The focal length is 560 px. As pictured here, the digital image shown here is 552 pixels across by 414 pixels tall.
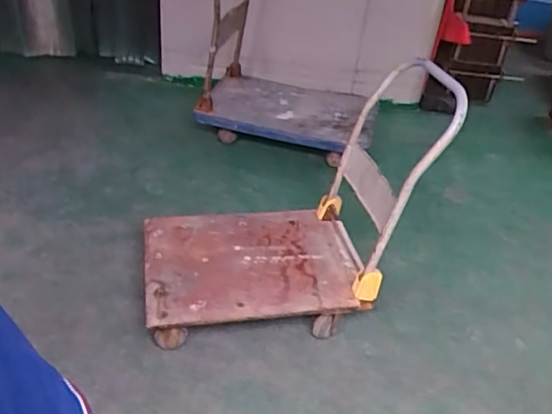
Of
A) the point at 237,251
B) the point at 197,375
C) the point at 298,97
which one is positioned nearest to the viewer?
the point at 197,375

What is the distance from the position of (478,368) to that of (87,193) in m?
1.60

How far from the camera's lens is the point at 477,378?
169.4 centimetres

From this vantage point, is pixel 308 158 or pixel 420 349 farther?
pixel 308 158

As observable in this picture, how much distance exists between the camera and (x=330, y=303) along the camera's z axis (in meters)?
1.66

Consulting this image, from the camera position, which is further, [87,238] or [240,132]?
[240,132]

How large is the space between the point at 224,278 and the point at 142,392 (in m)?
0.39

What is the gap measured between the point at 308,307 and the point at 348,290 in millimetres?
145

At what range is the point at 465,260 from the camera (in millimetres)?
2091

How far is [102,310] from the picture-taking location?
5.832 feet

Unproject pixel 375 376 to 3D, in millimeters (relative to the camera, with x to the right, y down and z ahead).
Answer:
(297, 508, 1671)

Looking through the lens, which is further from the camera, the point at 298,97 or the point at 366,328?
the point at 298,97

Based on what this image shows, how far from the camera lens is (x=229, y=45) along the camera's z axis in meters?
2.83

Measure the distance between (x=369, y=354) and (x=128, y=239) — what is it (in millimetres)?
957

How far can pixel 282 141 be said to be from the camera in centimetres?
250.9

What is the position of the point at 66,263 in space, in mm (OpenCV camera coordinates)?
(-723, 194, 1919)

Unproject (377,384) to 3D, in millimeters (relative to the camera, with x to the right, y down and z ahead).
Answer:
(297, 522, 1639)

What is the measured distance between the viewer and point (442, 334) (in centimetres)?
182.5

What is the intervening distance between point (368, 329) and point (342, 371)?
0.20 meters

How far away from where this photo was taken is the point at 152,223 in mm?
1858

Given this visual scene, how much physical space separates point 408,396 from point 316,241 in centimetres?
55.7

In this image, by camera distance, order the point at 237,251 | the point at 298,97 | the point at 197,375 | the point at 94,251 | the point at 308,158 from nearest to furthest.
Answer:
the point at 197,375, the point at 237,251, the point at 94,251, the point at 308,158, the point at 298,97

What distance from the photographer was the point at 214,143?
8.509 feet
